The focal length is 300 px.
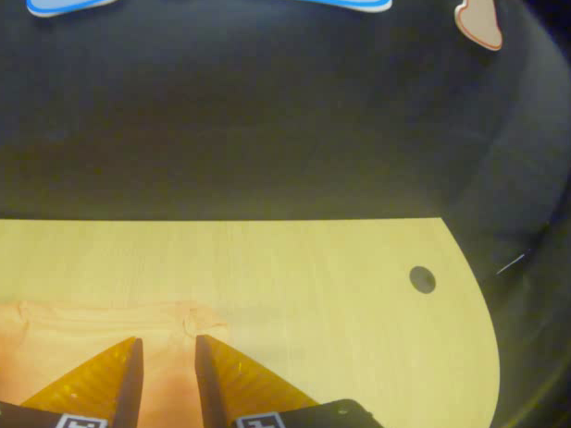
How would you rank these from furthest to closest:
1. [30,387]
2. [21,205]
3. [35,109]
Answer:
[21,205] > [35,109] > [30,387]

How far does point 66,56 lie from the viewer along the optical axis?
0.679 feet

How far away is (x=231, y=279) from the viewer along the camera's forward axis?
376mm

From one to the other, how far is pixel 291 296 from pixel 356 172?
9.05 inches

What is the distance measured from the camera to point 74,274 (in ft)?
1.003

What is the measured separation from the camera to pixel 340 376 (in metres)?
0.305

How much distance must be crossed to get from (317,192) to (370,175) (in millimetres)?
95

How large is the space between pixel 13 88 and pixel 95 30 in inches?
5.30

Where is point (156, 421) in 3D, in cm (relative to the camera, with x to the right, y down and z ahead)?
(-9.7, 22.8, 20.0)

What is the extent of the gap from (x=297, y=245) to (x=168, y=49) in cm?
34.7

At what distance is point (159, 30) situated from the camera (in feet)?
0.734

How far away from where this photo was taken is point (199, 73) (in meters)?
0.274

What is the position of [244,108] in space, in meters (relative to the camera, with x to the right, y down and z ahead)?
(-0.039, -0.137, 0.323)

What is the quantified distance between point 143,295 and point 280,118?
29.8cm

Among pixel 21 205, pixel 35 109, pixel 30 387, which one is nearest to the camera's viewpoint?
pixel 30 387

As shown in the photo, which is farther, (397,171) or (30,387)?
(397,171)

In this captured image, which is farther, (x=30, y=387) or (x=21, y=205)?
(x=21, y=205)

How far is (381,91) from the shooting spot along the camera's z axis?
35.7 centimetres

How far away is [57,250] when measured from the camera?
325 millimetres

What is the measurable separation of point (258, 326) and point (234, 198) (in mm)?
210

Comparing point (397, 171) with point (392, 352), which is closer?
point (392, 352)

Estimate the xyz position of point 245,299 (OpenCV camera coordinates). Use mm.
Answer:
(-45, 121, 357)

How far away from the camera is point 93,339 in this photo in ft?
0.799
